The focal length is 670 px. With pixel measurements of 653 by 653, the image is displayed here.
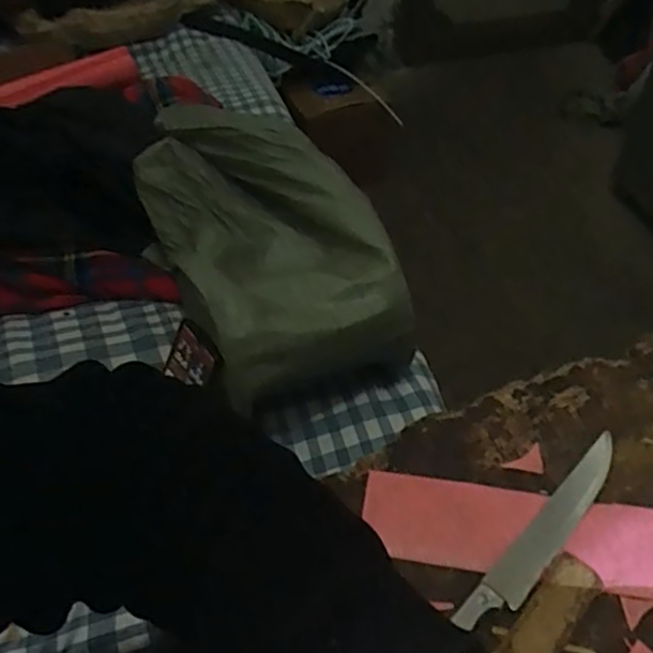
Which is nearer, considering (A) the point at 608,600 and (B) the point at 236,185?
(A) the point at 608,600

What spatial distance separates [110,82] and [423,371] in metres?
0.873

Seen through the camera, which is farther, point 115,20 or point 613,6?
point 613,6

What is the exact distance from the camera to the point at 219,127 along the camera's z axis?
0.924 metres

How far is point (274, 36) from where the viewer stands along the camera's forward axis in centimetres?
169.9

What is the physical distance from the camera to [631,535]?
515 millimetres

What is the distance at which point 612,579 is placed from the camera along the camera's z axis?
49.2 centimetres

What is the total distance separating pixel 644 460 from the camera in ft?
1.841

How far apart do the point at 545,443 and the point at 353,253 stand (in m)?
0.341

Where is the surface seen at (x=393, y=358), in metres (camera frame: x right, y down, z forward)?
(0.082, 0.039, 0.817)

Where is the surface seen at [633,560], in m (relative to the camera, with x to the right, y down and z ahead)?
(0.231, 0.176, 0.502)

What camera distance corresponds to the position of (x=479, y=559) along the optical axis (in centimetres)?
51.1

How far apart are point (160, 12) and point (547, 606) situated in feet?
5.405

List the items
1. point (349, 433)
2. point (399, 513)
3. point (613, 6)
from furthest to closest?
1. point (613, 6)
2. point (349, 433)
3. point (399, 513)

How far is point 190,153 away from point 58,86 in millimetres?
511

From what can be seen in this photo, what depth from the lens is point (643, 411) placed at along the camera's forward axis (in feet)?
1.953

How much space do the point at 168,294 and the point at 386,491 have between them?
536mm

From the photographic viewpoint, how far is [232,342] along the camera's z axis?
0.715 meters

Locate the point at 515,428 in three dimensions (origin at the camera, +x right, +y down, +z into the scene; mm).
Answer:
(166, 90, 584)

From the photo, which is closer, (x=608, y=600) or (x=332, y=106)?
(x=608, y=600)

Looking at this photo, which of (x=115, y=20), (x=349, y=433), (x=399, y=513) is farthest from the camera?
(x=115, y=20)

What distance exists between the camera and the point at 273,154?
0.885 m

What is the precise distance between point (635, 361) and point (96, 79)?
3.662 feet
